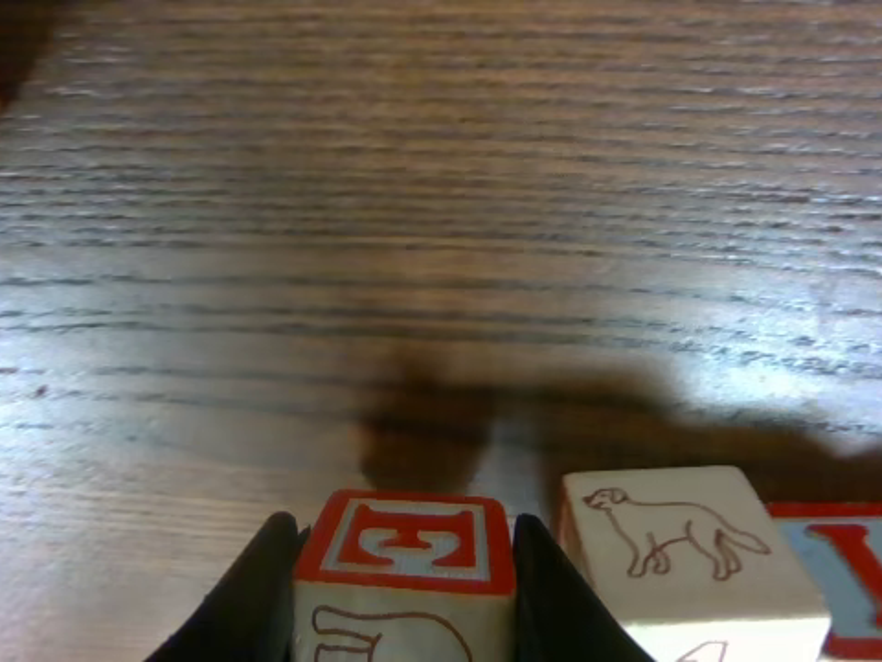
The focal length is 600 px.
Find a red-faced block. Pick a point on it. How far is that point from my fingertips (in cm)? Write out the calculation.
Where the fingertips would meet: pixel (399, 548), depth ≈ 9.5 cm
Red-faced block: pixel (403, 569), depth ≈ 7.8 cm
Forward = object depth - fingertip depth = 7.8 - 9.5 = -1.7 cm
Right of the fingertips ≈ 0.1 cm
Down from the fingertips ≈ -0.4 cm
Total distance = √(forward² + right² + down²) = √((-1.7)² + 0.1² + (-0.4)²) = 1.7 cm
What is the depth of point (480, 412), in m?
0.100
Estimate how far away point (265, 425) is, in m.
0.104
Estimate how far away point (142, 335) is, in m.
0.096
